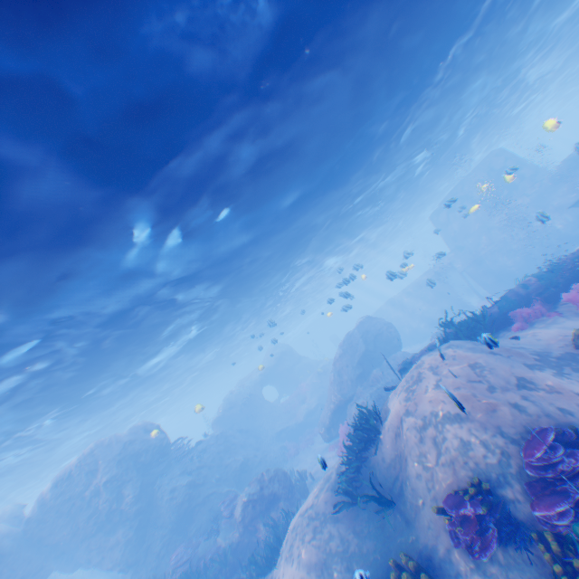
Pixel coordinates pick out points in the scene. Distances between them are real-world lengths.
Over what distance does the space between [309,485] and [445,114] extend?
24.0 meters

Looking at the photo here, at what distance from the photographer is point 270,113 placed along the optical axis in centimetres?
903

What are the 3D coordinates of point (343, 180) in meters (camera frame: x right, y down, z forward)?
(3.04, -6.17, 16.38)

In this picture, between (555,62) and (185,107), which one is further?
(555,62)

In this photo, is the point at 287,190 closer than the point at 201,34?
No

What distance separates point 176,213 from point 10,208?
438 cm

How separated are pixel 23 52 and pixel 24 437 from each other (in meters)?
22.9

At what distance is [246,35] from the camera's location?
6691mm

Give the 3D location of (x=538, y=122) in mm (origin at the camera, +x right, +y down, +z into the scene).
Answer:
(34707, -23243, 40312)

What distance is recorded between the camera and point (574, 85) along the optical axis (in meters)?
34.7

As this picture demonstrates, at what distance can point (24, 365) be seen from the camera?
1197cm

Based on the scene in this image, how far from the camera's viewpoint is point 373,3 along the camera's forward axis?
806 cm

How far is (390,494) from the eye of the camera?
8.34 m

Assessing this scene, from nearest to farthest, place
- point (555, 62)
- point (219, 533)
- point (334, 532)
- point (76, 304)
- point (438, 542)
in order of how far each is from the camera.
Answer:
point (438, 542), point (334, 532), point (76, 304), point (219, 533), point (555, 62)

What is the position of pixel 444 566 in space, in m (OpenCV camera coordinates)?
(3.33, 5.95, 6.21)

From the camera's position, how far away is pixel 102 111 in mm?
6148

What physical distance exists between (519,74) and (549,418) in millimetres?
24461

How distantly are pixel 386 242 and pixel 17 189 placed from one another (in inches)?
1728

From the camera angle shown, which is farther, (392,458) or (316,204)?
(316,204)

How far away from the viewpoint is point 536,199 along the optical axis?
24516 mm

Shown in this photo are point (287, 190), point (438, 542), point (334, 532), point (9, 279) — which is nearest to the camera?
point (438, 542)

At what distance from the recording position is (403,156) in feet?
62.2

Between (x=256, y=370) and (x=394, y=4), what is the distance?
108ft
